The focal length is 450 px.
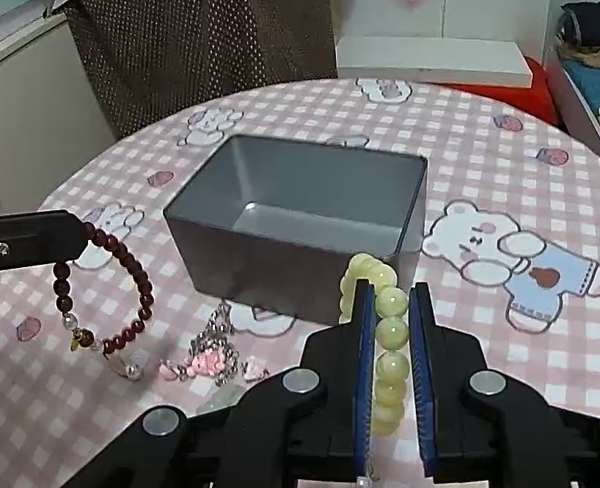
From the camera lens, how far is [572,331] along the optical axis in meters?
0.24

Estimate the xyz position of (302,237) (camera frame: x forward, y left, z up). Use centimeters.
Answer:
(32.9, -0.2, 0.5)

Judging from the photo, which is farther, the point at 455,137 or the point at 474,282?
the point at 455,137

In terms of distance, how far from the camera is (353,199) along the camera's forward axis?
0.32m

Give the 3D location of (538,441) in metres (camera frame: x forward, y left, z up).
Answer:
(0.061, -0.036, -0.034)

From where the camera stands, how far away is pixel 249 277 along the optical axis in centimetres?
26.8

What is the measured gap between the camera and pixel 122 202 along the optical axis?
1.298 ft

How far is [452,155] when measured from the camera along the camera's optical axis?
0.38 m

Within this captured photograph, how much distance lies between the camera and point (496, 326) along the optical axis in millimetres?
251

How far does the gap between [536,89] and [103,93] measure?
1218mm

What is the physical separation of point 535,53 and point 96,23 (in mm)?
1408

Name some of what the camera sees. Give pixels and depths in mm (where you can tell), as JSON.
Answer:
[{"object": "pale yellow bead bracelet", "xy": [388, 364]}, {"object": "open grey metal box", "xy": [298, 219], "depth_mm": 344}]

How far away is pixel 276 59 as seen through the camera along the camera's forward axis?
90.6 cm

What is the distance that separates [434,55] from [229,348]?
1.30 meters

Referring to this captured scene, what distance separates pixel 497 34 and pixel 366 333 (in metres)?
1.58

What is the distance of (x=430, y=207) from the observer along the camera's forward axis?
1.103ft

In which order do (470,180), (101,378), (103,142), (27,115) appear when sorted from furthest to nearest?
(103,142) > (27,115) > (470,180) > (101,378)

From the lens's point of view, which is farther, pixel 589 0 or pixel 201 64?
pixel 589 0
